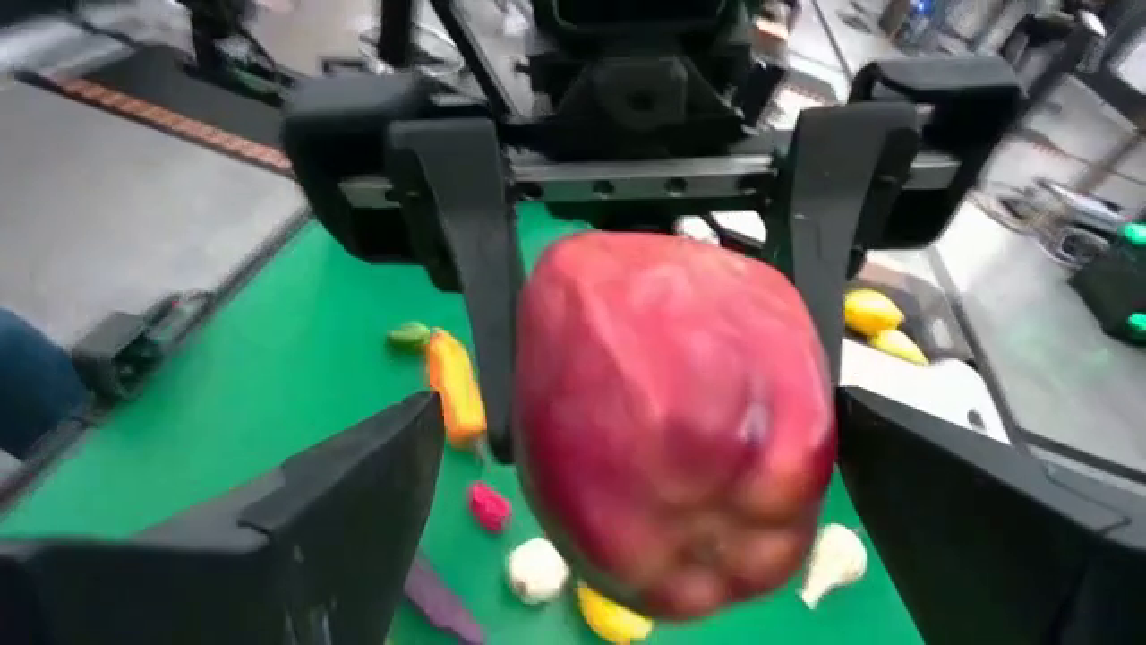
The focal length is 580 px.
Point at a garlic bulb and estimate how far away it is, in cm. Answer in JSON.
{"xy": [539, 570], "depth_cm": 39.6}
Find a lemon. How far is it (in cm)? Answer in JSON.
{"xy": [872, 314], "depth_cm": 68.9}
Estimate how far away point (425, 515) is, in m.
0.10
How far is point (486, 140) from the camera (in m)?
0.14
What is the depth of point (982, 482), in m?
0.07
